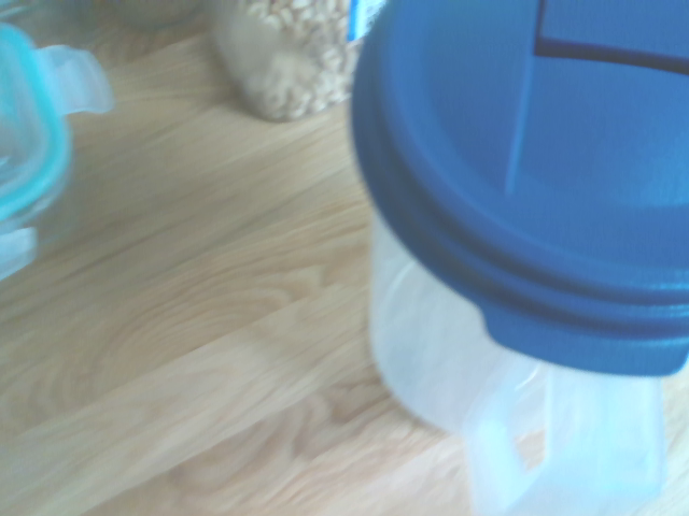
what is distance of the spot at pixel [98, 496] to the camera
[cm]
29.0 centimeters.
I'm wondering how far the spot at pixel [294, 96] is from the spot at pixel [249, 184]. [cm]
5.4 centimeters.
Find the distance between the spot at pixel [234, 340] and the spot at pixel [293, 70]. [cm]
14.6 centimeters.
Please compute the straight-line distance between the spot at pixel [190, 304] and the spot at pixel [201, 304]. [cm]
0.6 centimeters.
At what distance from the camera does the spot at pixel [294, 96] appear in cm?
35.9 centimeters.
